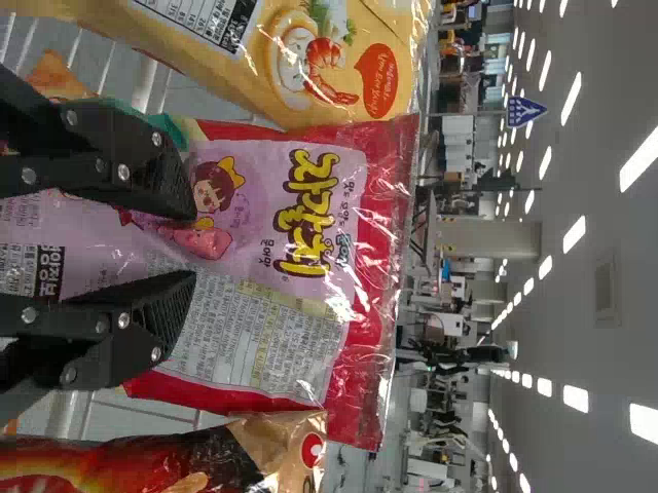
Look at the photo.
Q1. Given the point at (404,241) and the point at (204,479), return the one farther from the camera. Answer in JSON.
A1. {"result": "point at (404,241)"}

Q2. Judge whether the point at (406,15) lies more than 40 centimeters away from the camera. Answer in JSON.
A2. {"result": false}

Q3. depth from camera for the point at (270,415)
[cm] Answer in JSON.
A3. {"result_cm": 18.3}

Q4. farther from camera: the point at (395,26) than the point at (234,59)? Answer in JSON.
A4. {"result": true}

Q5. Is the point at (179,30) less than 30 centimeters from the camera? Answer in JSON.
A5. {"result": true}

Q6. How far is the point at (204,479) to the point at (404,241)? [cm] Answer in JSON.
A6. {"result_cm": 13.2}

